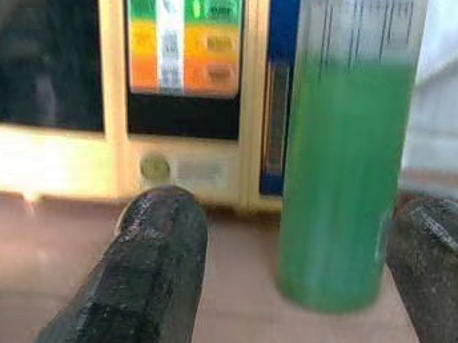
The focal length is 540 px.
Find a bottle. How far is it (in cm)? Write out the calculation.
Pixel: (360, 12)
Edge pixels: (294, 90), (408, 104)
Span in the image = √((408 - 294)² + (104 - 90)²) = 115 px
True span ≈ 5.3 cm
Distance = focal length × true span / span in the image = 540 × 5.3 / 115 = 24.9 cm
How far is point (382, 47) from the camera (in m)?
0.236
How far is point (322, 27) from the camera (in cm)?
23.7
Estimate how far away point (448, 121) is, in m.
0.506
